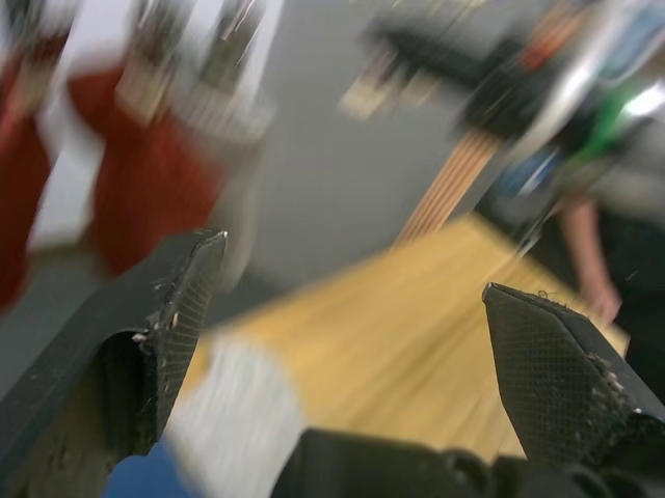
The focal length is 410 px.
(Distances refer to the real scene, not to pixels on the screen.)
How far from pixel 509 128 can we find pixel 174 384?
21.0 cm

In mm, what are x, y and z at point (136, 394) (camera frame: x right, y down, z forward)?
(-30, 22, 62)

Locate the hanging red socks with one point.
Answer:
(147,176)

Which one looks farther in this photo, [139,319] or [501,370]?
[501,370]

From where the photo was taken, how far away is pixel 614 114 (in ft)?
0.691

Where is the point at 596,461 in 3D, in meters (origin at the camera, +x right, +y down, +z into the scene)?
(0.041, 0.033, 0.062)

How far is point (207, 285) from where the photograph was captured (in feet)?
0.282

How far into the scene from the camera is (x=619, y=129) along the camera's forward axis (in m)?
0.212

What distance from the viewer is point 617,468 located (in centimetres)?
6.0

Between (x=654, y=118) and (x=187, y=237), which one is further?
(x=654, y=118)

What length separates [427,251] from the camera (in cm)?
54.0

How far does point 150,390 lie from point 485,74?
0.710 feet

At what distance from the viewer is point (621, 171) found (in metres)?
0.221

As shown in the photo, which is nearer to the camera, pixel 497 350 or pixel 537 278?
pixel 497 350

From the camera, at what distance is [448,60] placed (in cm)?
21.8

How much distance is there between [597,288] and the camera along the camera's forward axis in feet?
2.204
